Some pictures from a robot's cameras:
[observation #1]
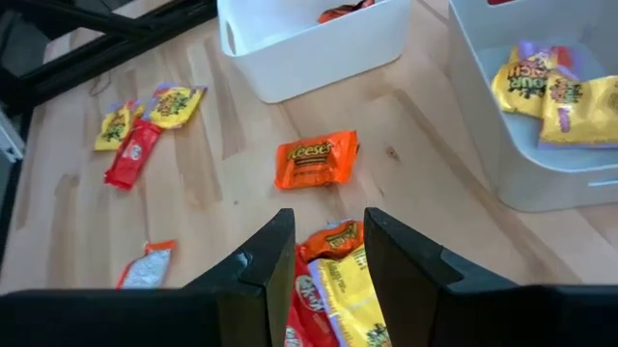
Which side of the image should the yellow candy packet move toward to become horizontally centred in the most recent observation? Right
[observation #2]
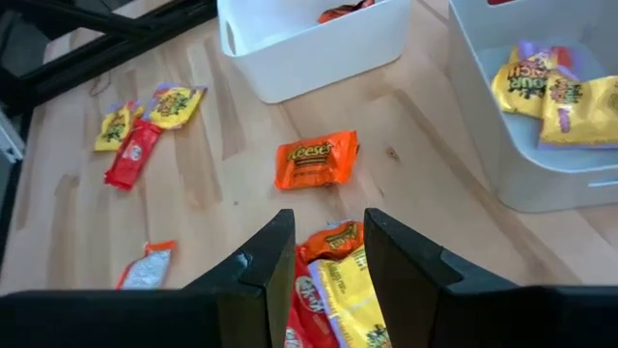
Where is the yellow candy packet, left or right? Left
